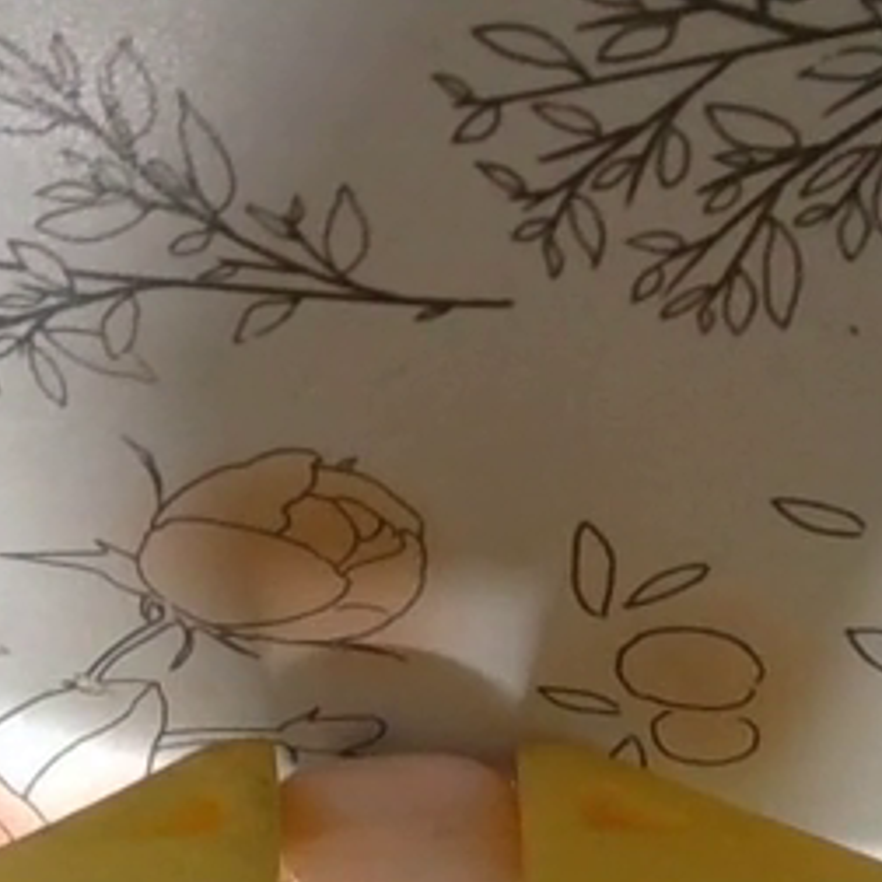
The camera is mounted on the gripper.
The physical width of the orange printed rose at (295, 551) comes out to 1.8 cm.
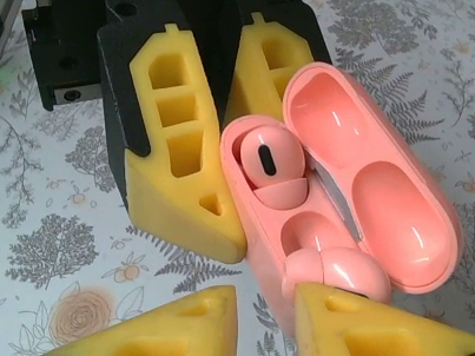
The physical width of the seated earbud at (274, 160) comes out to 1.4 cm.
